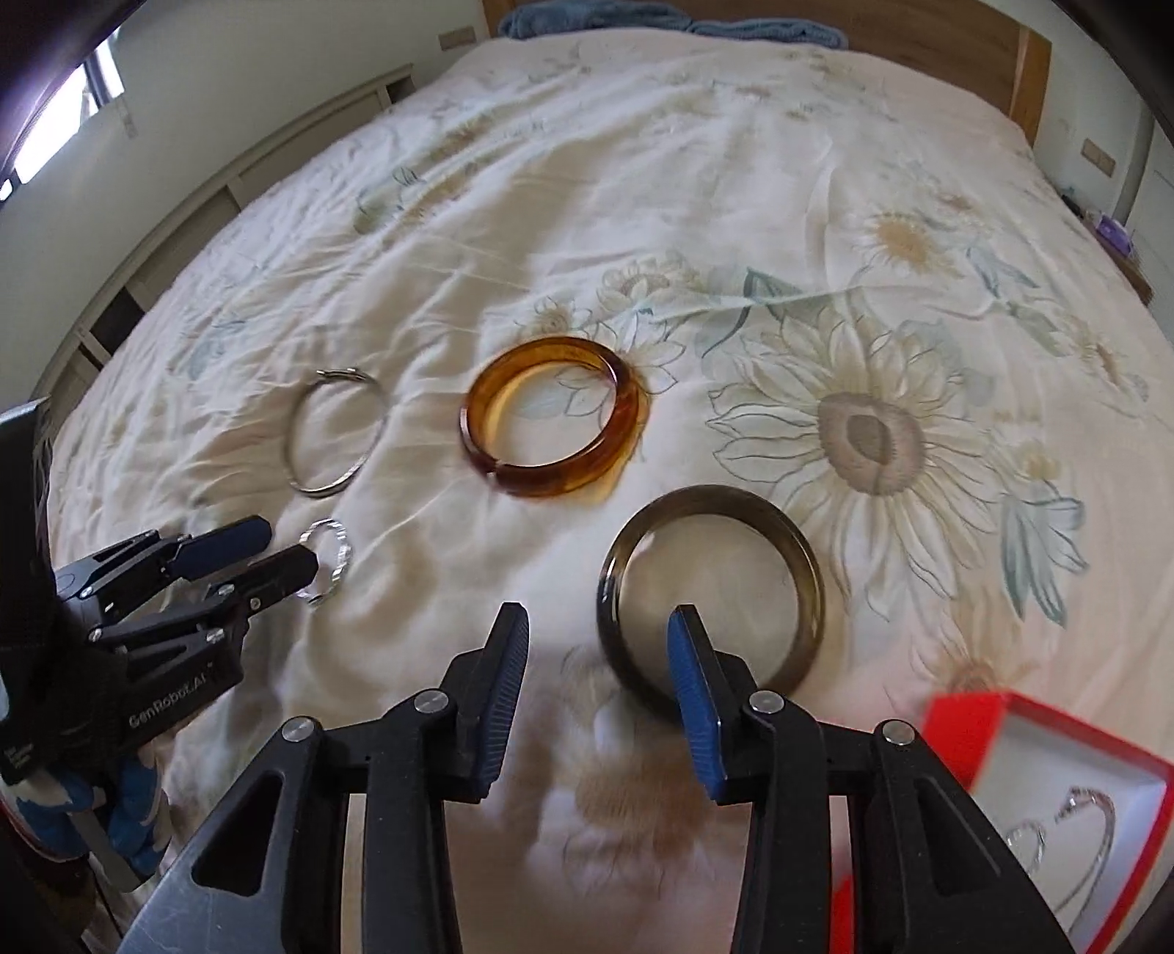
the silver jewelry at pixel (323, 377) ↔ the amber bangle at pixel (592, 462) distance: 15.9 centimeters.
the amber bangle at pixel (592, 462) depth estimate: 16.9 centimeters.
